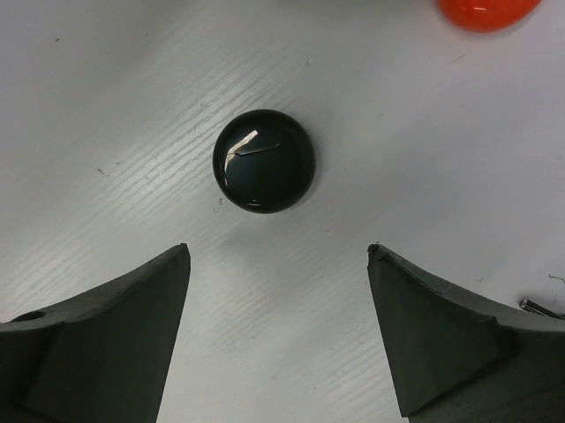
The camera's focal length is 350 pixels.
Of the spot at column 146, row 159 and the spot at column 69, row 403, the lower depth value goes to the spot at column 69, row 403.
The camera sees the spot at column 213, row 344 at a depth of 0.195 meters.
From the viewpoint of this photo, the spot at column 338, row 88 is 0.167 meters away.
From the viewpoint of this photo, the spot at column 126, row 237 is 0.188 meters away.
